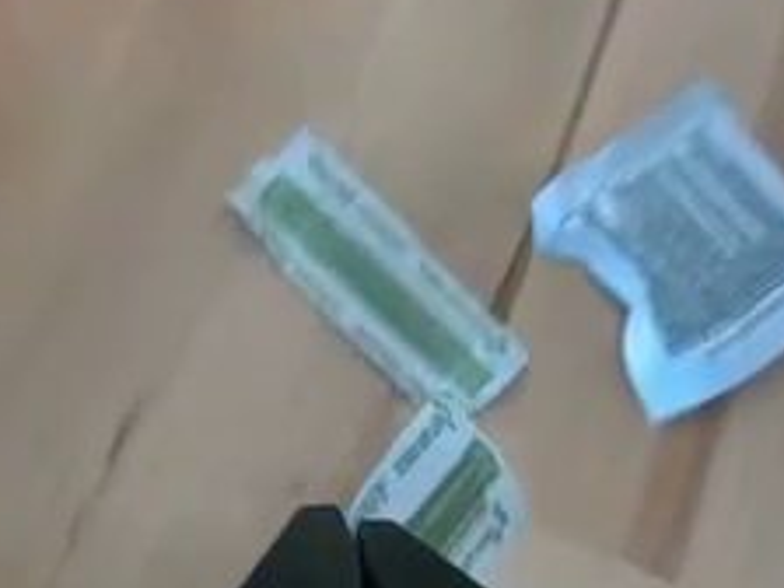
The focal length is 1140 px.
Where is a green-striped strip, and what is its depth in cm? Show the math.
Position in the image: (288, 204)
Opposite edges: (265, 186), (480, 386)
Size in pixels = sqrt((480 - 265)^2 + (386 - 186)^2) = 294 px
Actual size: about 5.5 cm
Distance from the camera = focal length * actual size / size in pixels = 1140 * 5.5 / 294 = 21.3 cm
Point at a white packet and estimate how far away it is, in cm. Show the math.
Position in the image: (677, 211)
Opposite edges: (625, 137), (773, 359)
Size in pixels = sqrt((773 - 625)^2 + (359 - 137)^2) = 267 px
Actual size: about 5.0 cm
Distance from the camera = focal length * actual size / size in pixels = 1140 * 5.0 / 267 = 21.3 cm
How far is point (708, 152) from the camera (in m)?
0.220
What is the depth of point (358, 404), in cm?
20.3
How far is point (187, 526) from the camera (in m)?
0.195
